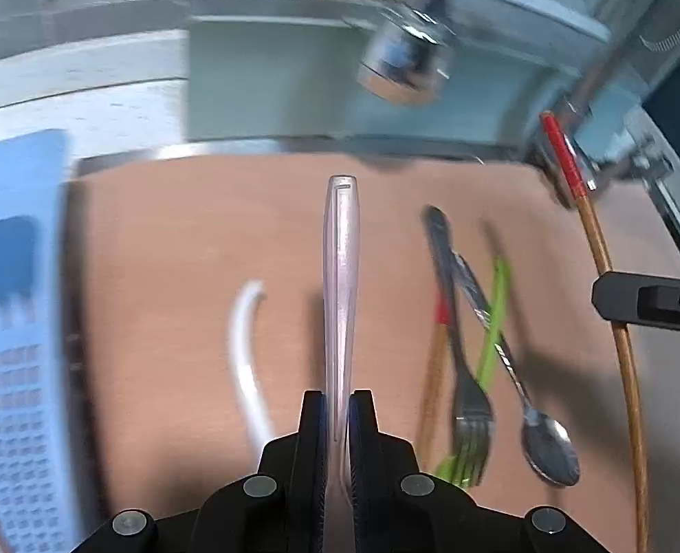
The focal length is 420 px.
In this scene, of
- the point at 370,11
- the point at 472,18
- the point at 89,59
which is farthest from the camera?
the point at 472,18

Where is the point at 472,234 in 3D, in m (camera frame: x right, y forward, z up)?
(0.093, 0.288, 0.030)

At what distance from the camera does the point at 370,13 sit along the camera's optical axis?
0.346 meters

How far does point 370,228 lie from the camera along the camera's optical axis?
0.883 feet

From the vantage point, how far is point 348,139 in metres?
0.352

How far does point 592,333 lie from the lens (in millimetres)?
275

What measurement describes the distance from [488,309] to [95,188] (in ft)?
0.901

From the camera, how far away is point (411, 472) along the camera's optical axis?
82 millimetres

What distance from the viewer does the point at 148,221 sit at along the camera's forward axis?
0.243 m

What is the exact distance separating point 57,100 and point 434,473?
426 mm

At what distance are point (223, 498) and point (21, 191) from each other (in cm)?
19.3

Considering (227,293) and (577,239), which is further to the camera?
(577,239)

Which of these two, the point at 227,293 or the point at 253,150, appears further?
the point at 253,150

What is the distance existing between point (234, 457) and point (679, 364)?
1.226 feet

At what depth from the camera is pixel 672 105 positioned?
48.3 cm

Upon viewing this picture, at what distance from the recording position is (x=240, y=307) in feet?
0.692

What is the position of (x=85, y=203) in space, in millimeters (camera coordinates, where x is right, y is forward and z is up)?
(-171, 246, 51)

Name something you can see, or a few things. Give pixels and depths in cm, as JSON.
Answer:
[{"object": "white curved spoon", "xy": [246, 346], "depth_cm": 21.4}, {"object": "green plastic utensil", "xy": [494, 333], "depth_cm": 25.0}, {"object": "blue slotted basket", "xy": [1, 180], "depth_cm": 17.0}, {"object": "tan mat", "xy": [181, 277], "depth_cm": 22.9}, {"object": "metal fork", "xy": [458, 359], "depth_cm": 23.7}, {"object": "metal spoon", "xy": [531, 422], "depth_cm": 22.7}]
